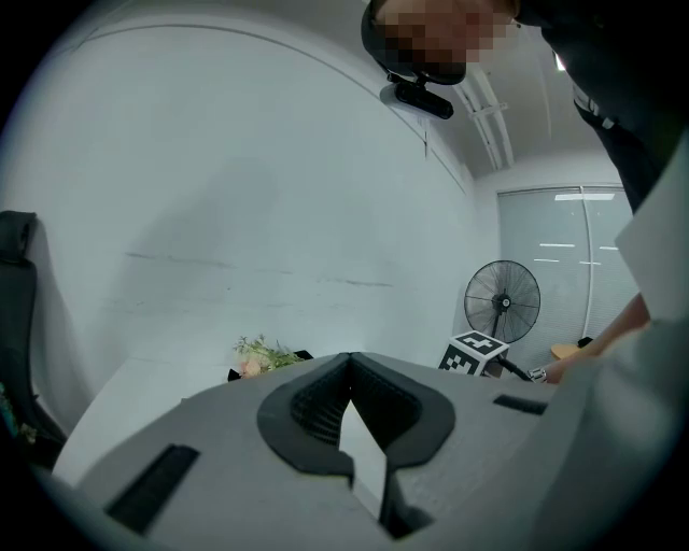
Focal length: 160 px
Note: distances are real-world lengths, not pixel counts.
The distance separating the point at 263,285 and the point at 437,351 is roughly 144.7cm.
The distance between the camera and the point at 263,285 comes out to 48.0cm.
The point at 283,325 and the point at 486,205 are 256.1cm apart.
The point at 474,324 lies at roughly 132.1cm from the camera.
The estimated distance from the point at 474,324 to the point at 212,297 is 194.7cm.
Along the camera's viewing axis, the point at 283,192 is 49.3cm out.
